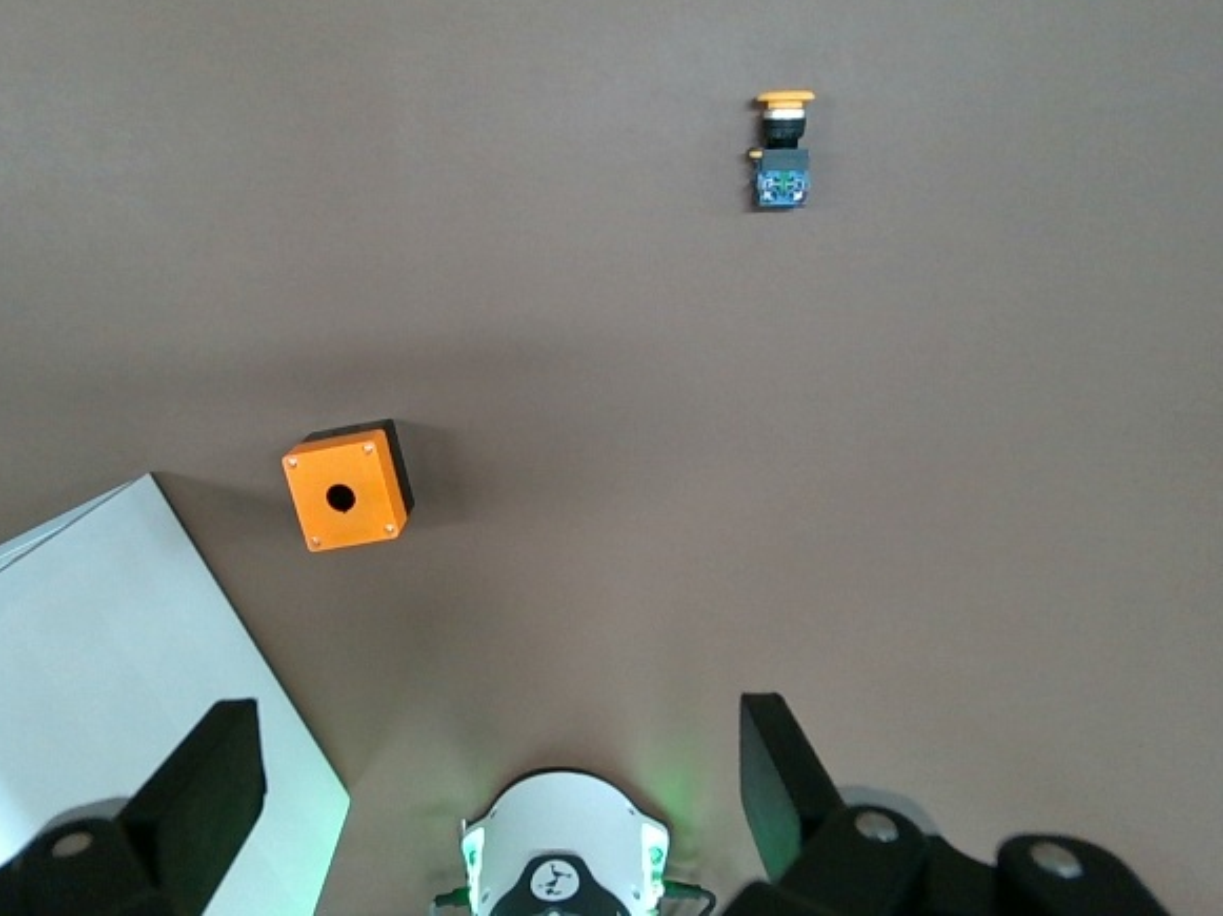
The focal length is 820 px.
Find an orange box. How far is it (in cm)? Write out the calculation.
Location: (346, 472)
Edge pixels: (294, 498), (405, 475)
Size in the image = sqrt((405 - 294)**2 + (498 - 475)**2) = 113 px
True size ~ 8.3 cm
Distance from the camera = focal length * true size / size in the image = 820 * 8.3 / 113 = 60.2 cm
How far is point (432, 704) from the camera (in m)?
0.720
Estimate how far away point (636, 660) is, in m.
0.699
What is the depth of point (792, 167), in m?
0.561
